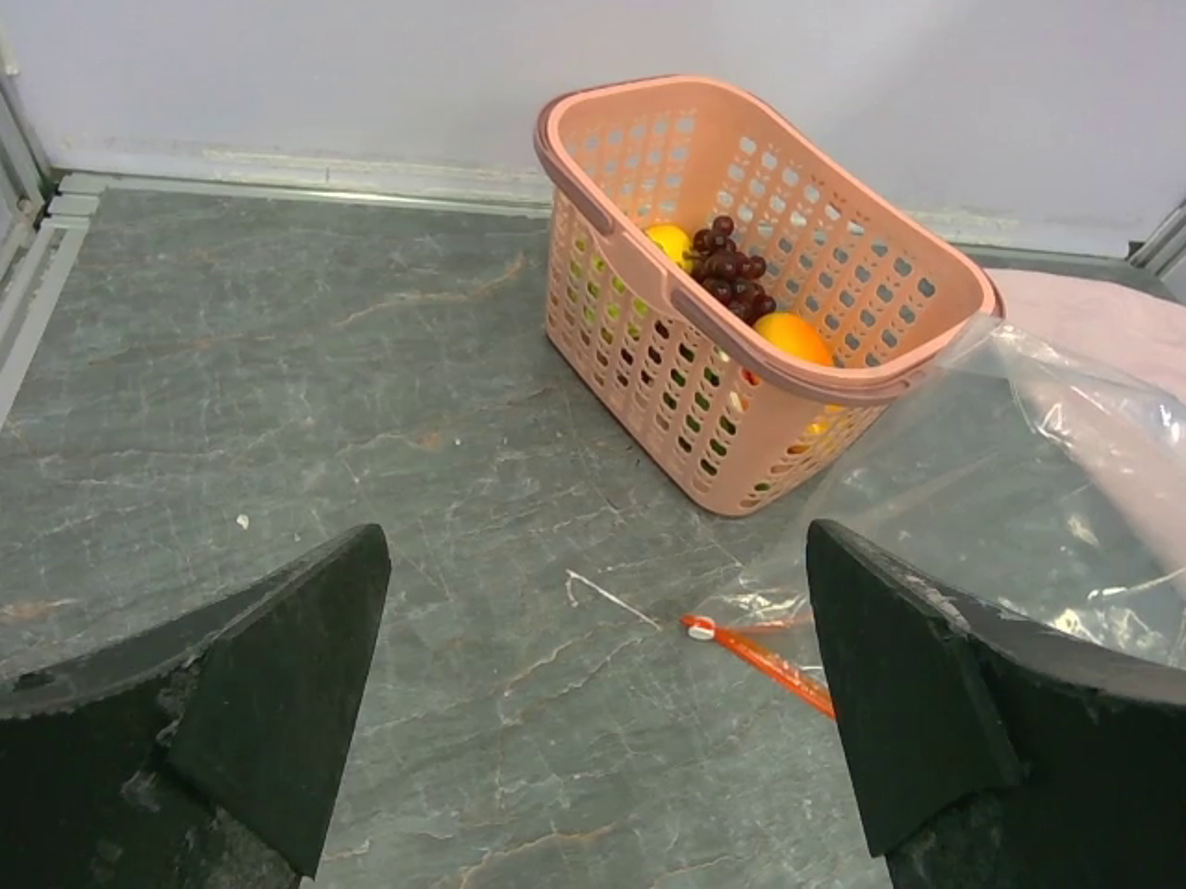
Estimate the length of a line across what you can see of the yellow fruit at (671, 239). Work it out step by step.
Physical size: about 4.0 cm
Endpoints: (656, 224), (690, 258)
Apparent size = sqrt((690 - 656)^2 + (258 - 224)^2) = 48 px
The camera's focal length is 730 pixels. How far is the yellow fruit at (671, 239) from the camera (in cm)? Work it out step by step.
Distance from the camera = focal length * physical size / apparent size = 730 * 4.0 / 48 = 60.8 cm
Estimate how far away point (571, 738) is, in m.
0.398
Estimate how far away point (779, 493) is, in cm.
51.3
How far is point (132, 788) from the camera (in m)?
0.068
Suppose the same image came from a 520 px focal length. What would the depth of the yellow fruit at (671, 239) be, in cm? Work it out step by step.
Distance from the camera = focal length * physical size / apparent size = 520 * 4.0 / 48 = 43.3 cm
